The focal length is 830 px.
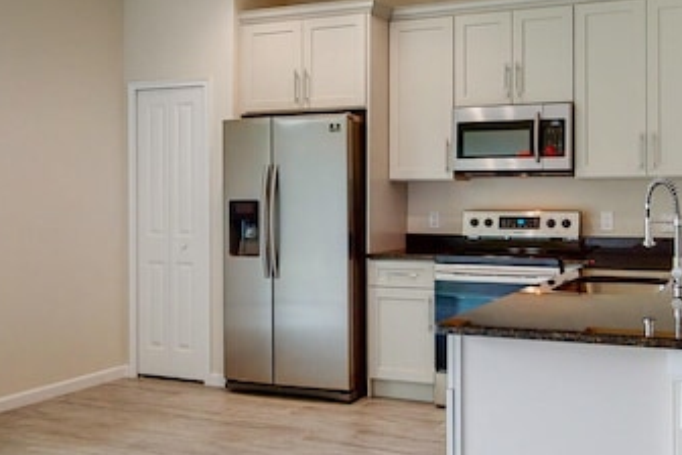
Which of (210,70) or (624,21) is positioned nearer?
(624,21)

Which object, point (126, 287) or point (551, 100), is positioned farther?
point (126, 287)

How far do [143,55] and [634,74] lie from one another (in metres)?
3.27

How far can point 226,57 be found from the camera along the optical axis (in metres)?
5.50

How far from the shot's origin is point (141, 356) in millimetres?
5886

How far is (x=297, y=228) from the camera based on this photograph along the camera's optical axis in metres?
5.16

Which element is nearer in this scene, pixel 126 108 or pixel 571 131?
pixel 571 131

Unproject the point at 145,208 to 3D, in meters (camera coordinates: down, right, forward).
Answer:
(-0.14, -1.37, 5.84)

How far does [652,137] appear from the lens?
4.68 metres

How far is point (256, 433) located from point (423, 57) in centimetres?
251

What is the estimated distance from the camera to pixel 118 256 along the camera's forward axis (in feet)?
19.1

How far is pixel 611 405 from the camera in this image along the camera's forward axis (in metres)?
2.19

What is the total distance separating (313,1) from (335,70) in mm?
982

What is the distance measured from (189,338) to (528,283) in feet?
7.69

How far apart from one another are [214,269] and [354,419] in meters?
1.48

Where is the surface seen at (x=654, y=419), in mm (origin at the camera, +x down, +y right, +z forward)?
(495, 812, 2143)

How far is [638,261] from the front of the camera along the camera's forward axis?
189 inches

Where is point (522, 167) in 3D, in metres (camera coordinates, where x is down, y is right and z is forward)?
(-0.36, 1.10, 4.98)

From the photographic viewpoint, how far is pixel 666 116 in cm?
464

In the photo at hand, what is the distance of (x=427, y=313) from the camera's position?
502 cm

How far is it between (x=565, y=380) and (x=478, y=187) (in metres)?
3.31
